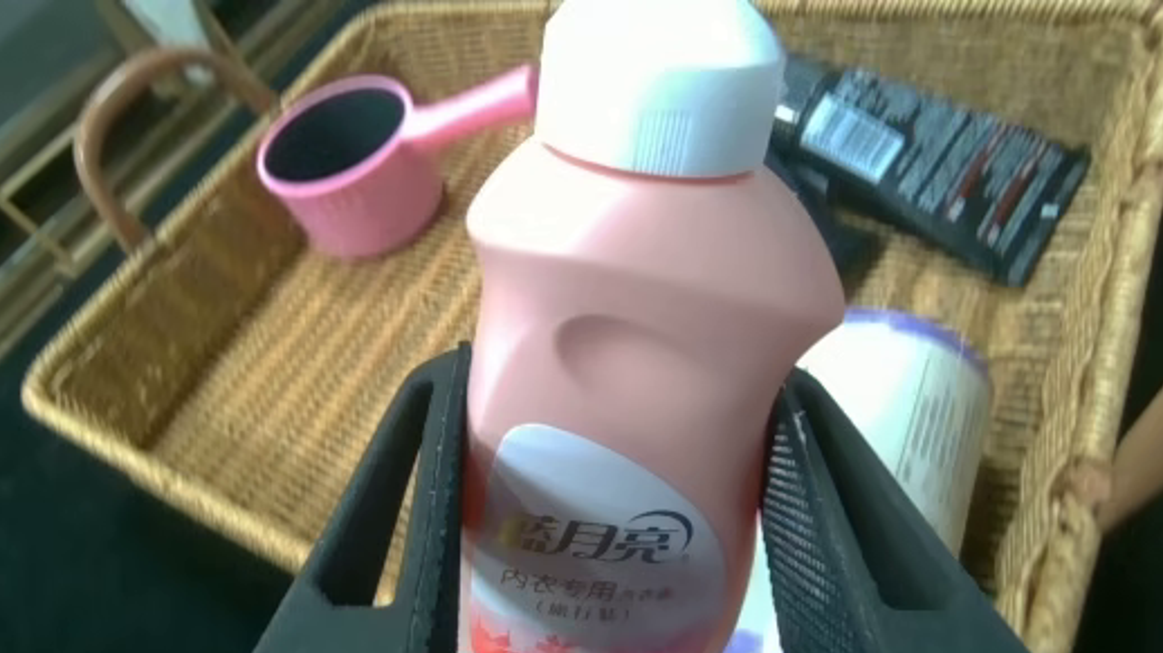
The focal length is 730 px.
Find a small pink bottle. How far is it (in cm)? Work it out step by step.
Location: (638, 357)
Endpoints: (472, 344), (806, 351)
Apparent span = sqrt((806 - 472)**2 + (351 - 344)**2) = 334 px
Physical span ~ 4.3 cm
Distance = focal length * physical span / apparent span = 730 * 4.3 / 334 = 9.4 cm
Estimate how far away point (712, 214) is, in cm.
8.3
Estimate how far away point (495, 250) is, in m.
0.087
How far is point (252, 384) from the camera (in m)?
0.371
